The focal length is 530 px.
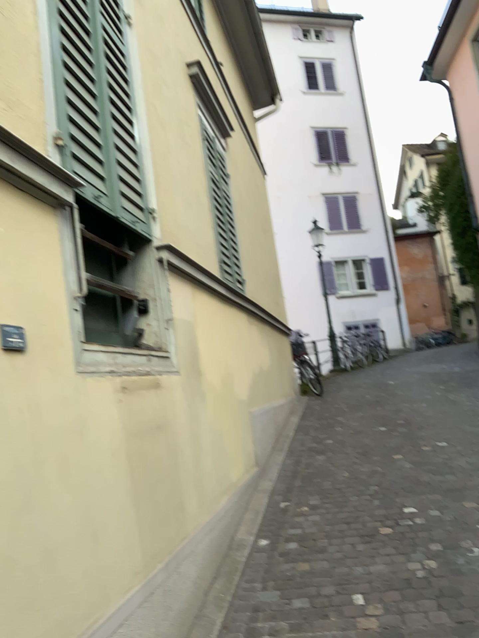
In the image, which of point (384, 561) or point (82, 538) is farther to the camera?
point (384, 561)

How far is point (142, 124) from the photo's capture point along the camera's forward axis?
3.30 m

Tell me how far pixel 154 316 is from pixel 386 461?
9.21 ft

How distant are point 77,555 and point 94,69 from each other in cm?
230

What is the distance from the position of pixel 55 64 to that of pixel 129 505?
74.9 inches

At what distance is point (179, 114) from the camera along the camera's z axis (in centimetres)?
431

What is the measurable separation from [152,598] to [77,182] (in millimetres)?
1788

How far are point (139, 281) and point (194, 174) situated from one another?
1636 millimetres

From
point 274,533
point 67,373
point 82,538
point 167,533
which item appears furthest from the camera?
point 274,533

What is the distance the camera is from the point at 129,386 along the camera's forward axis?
246 cm

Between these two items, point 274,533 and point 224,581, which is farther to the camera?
point 274,533

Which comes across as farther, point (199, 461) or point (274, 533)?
point (274, 533)

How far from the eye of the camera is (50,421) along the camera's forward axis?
5.80 feet

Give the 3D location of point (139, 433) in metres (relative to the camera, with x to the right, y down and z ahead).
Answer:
(-0.46, 0.53, 2.45)

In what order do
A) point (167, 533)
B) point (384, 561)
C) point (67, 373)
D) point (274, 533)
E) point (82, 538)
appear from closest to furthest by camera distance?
point (82, 538), point (67, 373), point (167, 533), point (384, 561), point (274, 533)

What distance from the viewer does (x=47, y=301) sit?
75.1 inches

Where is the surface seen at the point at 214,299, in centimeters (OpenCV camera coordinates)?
(-22, -15, 444)

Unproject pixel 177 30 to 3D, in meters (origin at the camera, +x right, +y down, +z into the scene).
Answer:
(-0.56, -2.53, 4.71)

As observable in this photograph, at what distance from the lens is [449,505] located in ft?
12.2

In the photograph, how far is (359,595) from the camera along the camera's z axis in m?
2.75

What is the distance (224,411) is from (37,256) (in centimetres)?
247

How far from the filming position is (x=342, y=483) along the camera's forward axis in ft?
14.5

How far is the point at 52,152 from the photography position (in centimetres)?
211
